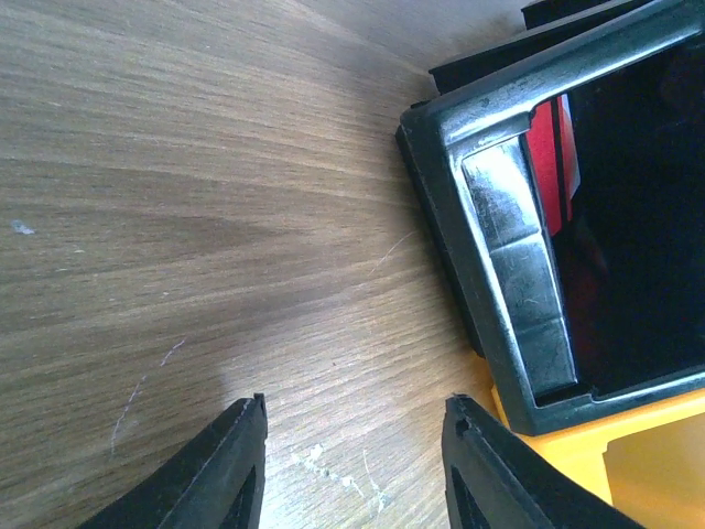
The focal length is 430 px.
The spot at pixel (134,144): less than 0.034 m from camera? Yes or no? no
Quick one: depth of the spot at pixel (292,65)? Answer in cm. Approximately 11.0 cm.
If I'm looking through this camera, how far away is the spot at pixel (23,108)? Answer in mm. Roughly 71 mm.
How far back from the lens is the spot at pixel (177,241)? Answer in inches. The spot at pixel (177,241) sits about 3.5 in away.
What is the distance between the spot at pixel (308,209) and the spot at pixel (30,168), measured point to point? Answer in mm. I get 61 mm.
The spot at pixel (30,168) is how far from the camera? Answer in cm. The spot at pixel (30,168) sits about 7.1 cm away.
